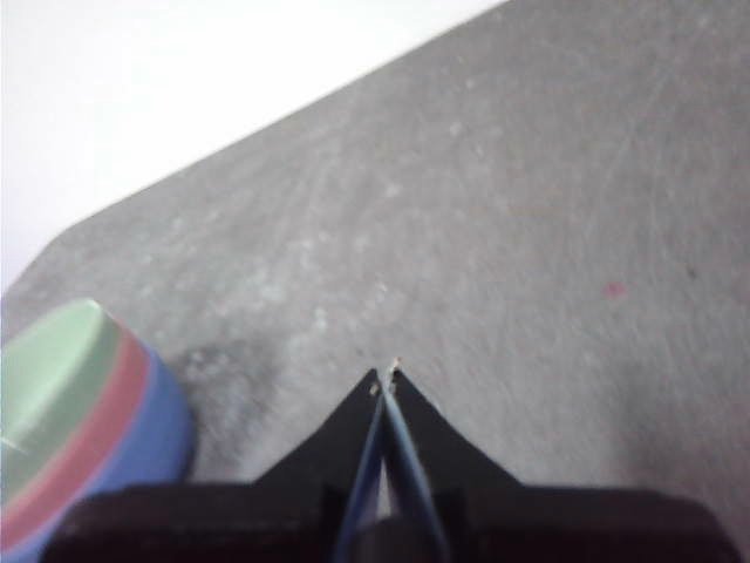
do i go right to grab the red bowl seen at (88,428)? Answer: Nope
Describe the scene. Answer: A stack of green, red and blue bowls sits at the left on a worn grey surface with pale scuffs and a small pink spot. The dark jaws of a gripper reach in from the bottom, and the area at the upper left is plain white.
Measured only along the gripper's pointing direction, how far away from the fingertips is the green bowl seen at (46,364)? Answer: 18.5 centimeters
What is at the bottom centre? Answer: It is the dark gripper, with its fingertips close together.
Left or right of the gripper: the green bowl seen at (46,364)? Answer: Left
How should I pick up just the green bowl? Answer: Pinch only its rim and lift gently straight out, so the bowls nested with it stay behind.
